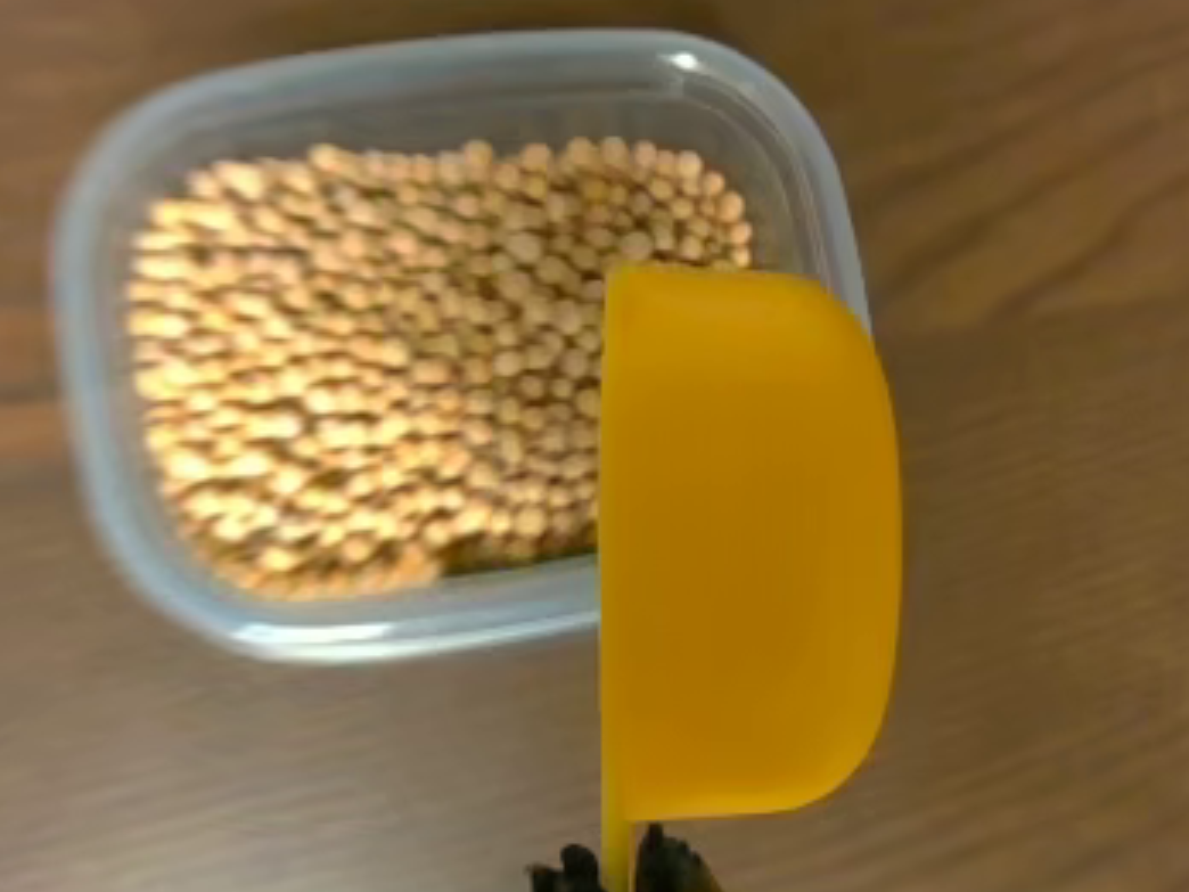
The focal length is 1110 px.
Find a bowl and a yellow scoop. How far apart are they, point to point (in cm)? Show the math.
Bowl: pixel (514, 87), depth ≈ 23.5 cm
Yellow scoop: pixel (749, 435), depth ≈ 9.7 cm
Gap in the image plane ≈ 9.4 cm
Depth gap = 23.5 - 9.7 = 13.8 cm
Straight-line distance = √(gap in the image plane² + depth gap²) = √(9.4² + 13.8²) = 16.7 cm
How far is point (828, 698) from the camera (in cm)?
9.6
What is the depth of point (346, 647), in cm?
21.8
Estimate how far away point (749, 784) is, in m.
0.095
